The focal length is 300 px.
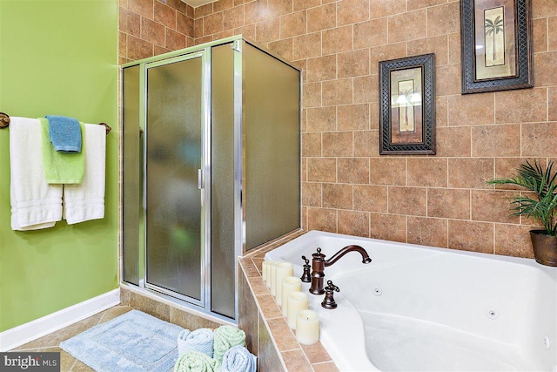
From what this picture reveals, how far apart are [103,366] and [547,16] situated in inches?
129

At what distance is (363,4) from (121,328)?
2.98 m

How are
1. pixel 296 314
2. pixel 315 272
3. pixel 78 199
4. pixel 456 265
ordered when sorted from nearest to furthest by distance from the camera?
1. pixel 296 314
2. pixel 315 272
3. pixel 456 265
4. pixel 78 199

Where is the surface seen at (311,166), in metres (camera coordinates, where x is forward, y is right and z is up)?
(2.58, 0.28, 0.16)

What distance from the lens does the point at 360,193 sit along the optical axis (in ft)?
7.76

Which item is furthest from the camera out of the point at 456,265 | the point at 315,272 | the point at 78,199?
the point at 78,199

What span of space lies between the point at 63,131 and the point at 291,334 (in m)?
1.98

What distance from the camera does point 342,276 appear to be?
6.77 feet

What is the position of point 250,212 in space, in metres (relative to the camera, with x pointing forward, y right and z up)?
(2.00, -0.19, -0.17)

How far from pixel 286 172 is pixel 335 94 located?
0.74 m

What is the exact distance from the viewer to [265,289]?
152 cm

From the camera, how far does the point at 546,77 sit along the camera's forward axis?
179cm

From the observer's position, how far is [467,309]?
68.9 inches

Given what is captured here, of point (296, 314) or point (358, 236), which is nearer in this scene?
point (296, 314)

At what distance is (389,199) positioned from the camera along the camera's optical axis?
2262 mm

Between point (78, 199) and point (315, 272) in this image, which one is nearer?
point (315, 272)

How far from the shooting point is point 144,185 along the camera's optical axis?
7.95ft

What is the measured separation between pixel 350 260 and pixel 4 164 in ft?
7.67

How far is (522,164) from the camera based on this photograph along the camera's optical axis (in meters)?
1.86

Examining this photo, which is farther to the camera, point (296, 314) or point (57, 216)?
point (57, 216)

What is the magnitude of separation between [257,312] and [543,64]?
7.09ft

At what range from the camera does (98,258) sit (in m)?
2.46

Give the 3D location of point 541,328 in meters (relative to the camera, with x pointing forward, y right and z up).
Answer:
(1.44, 1.26, -0.68)
